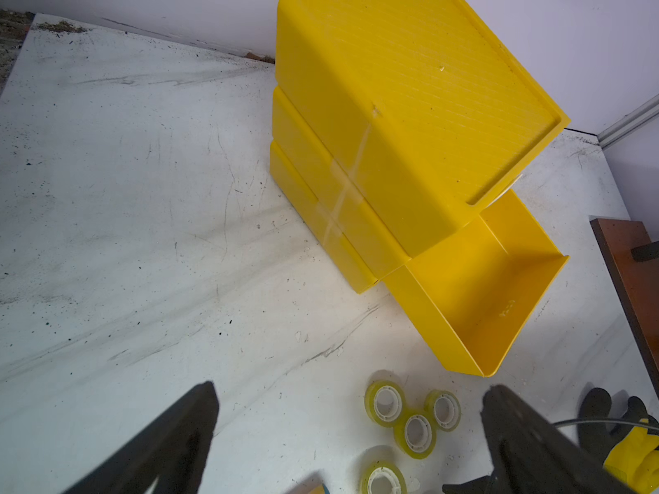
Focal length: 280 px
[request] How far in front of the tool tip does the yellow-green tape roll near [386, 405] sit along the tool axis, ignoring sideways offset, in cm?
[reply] 15.8 cm from the fingertips.
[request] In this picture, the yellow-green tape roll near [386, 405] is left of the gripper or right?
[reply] Right, I think.
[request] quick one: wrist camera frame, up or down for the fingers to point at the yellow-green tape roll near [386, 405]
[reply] Nudge it down.
